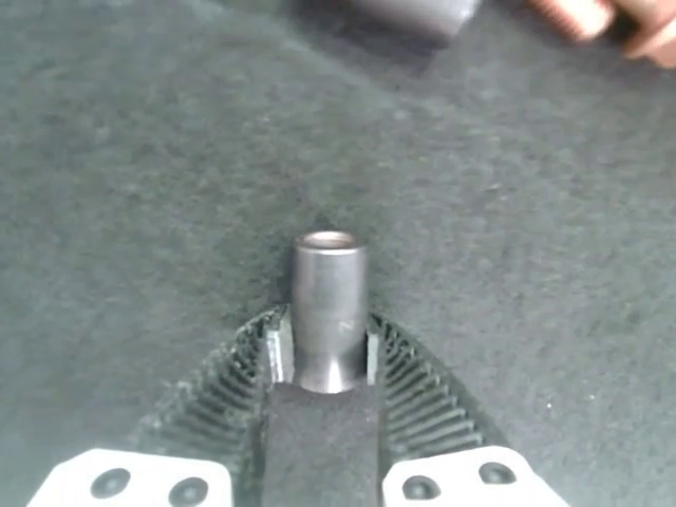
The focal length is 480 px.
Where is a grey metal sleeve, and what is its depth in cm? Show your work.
Position in the image: (330, 290)
Endpoints: (329, 230), (329, 393)
Size in pixels = 393 - 230 = 163 px
Actual size ≈ 4.3 cm
Depth = focal length * actual size / size in pixels = 480 * 4.3 / 163 = 12.7 cm
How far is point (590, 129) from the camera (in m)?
0.129
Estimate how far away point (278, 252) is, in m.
0.138
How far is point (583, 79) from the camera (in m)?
0.125
